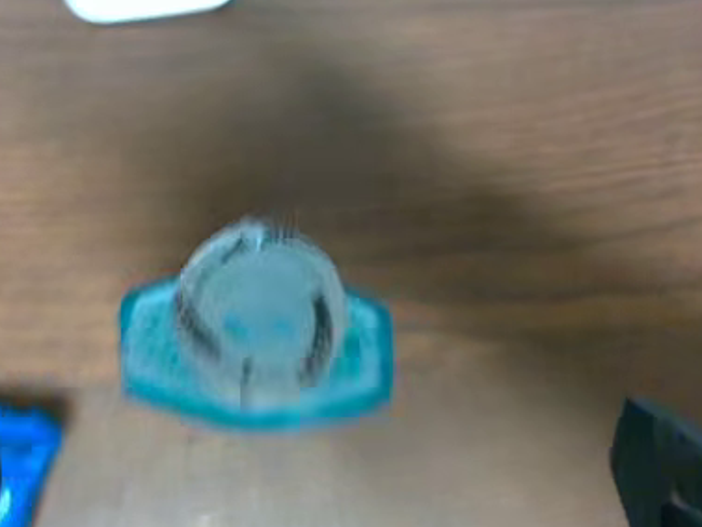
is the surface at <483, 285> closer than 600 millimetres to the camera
Yes
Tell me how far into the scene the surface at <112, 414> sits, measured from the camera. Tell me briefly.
259 millimetres.
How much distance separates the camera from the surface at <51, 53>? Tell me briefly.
The surface at <51, 53> sits about 304 millimetres away.
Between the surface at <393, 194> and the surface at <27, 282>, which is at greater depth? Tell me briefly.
Looks like the surface at <393, 194>.
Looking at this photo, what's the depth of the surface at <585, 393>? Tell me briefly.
I'd say 298 millimetres.
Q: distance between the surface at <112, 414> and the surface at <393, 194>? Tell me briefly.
Roughly 171 millimetres in a straight line.
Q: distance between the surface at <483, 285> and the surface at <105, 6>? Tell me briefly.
Around 239 millimetres.
